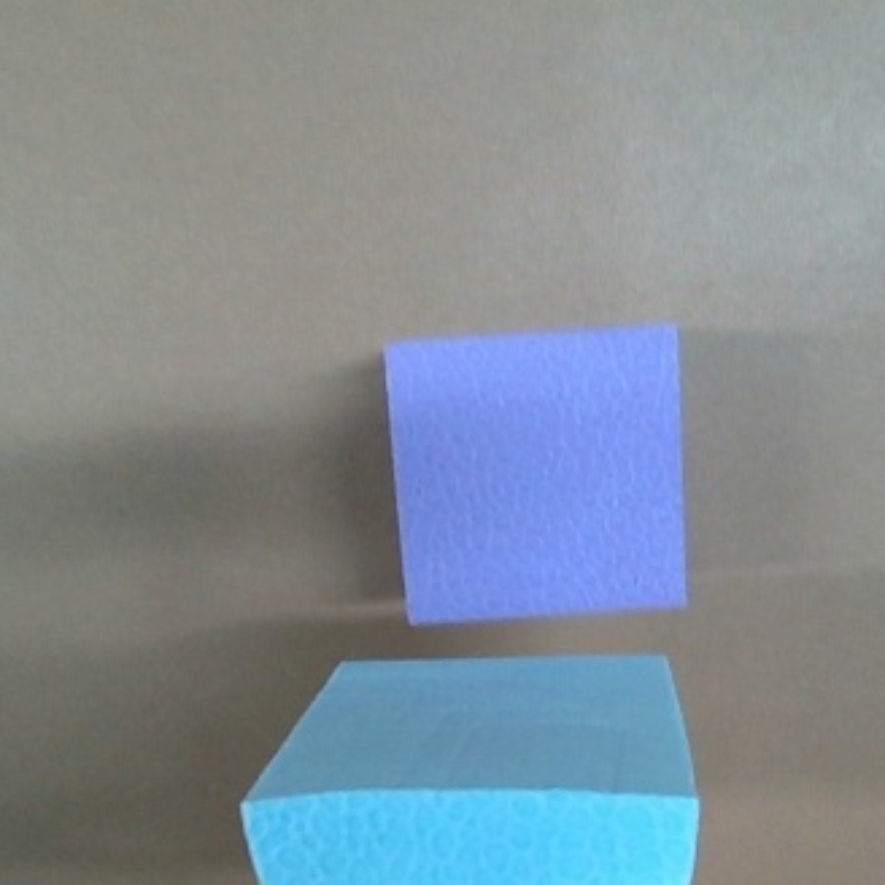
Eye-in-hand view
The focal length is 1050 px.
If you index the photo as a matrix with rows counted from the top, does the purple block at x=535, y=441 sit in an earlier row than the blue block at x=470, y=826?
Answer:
yes
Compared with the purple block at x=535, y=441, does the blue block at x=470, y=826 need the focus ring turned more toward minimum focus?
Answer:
yes
